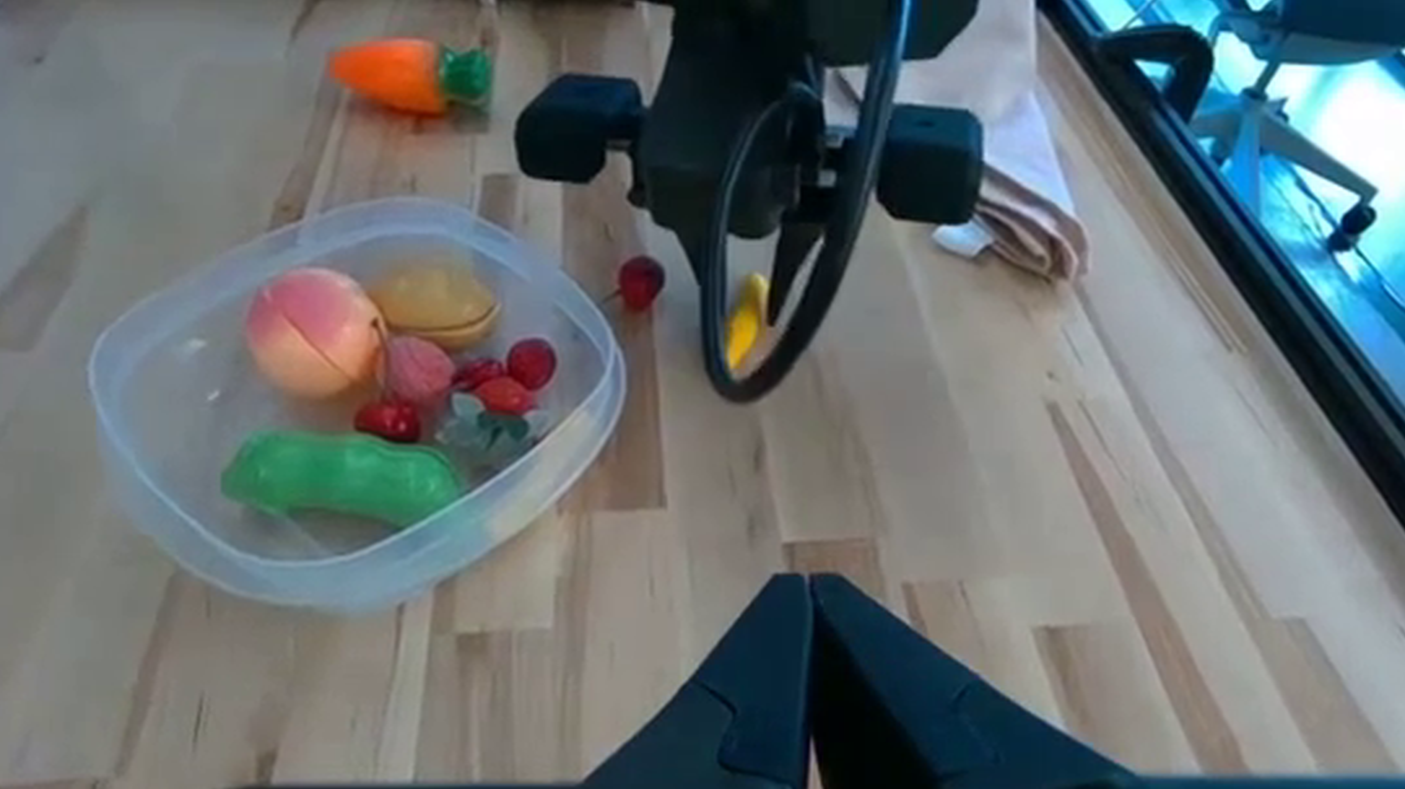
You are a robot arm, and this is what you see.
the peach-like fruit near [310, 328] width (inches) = 2
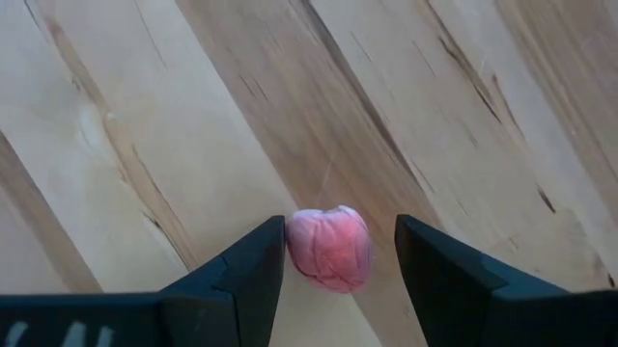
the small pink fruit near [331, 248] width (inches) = 1
